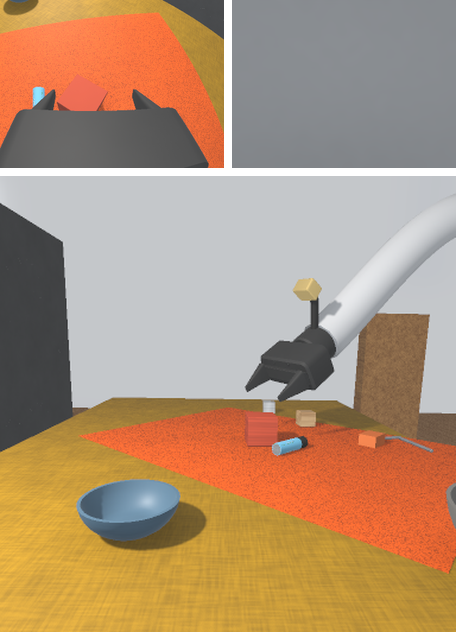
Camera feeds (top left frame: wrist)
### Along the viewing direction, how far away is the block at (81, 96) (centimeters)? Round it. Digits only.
20

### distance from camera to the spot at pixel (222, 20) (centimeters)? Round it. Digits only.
47

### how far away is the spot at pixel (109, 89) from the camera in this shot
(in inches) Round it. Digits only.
10

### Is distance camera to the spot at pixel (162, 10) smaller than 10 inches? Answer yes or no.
No

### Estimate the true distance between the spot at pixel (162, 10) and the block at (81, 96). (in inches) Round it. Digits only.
13

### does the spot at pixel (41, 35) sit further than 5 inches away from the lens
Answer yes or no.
Yes

